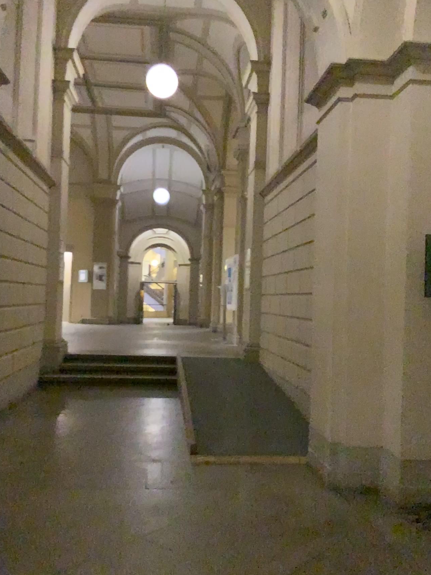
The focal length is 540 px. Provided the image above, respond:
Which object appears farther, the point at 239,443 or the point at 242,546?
the point at 239,443

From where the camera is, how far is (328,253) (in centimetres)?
413

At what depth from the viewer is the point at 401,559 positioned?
9.44 ft

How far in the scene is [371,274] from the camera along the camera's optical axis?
151 inches

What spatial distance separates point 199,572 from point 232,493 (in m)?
1.06

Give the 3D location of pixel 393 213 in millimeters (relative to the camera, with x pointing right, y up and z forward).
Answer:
(1207, 502, 3669)

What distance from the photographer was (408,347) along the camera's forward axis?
3593 mm

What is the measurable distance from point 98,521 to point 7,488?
83cm

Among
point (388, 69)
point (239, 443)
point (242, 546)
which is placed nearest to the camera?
point (242, 546)

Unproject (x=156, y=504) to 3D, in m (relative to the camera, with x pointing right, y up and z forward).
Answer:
(-0.38, -1.38, 3.45)

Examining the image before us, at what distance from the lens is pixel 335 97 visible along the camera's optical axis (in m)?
4.16

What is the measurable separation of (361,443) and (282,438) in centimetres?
120

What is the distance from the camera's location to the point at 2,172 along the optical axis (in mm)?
4704

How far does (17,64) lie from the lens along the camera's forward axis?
4.76 meters

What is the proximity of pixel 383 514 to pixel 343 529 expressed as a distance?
40 centimetres

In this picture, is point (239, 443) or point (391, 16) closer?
point (391, 16)

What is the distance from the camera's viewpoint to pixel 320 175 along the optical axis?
4.26m

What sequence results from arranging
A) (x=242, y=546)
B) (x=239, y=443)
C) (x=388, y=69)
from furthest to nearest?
(x=239, y=443) → (x=388, y=69) → (x=242, y=546)

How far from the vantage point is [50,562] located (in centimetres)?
269

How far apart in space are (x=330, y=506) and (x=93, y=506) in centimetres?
152

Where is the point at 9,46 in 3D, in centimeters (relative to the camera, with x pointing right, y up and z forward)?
(-174, 204, 452)

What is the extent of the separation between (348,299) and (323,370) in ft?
1.89
